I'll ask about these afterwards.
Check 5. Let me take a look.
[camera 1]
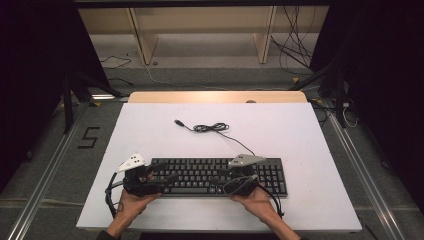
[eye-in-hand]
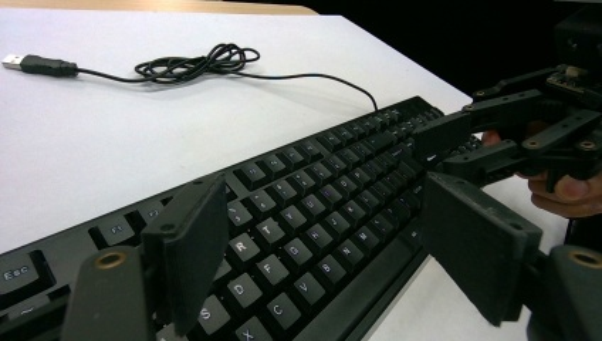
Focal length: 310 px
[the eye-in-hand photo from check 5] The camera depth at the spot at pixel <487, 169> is 18.1 cm.
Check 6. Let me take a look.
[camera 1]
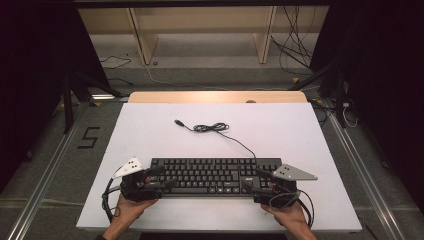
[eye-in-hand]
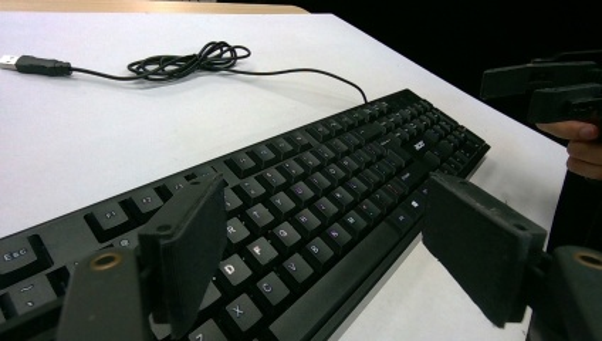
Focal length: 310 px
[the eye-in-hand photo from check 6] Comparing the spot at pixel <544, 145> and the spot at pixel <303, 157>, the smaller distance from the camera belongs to the spot at pixel <303, 157>.
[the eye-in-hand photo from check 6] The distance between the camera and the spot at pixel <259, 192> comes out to 19.5 cm.
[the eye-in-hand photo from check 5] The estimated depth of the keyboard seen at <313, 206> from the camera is 20.0 cm.
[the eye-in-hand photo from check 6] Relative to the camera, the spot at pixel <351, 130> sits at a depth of 29.4 cm.
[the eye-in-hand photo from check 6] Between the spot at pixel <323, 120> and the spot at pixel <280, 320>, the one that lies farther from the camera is the spot at pixel <323, 120>.
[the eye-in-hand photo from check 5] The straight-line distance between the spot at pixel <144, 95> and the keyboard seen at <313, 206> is 17.6 cm.
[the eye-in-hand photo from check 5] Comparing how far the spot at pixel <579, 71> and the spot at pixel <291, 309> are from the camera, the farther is the spot at pixel <579, 71>.
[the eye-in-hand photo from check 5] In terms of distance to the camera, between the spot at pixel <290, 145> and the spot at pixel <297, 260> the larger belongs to the spot at pixel <290, 145>.
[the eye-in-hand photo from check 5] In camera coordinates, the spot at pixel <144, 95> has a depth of 26.0 cm.
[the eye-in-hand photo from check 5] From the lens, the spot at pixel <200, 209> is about 7.9 cm away.
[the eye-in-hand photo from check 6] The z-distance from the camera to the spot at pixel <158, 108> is 26.0 cm.
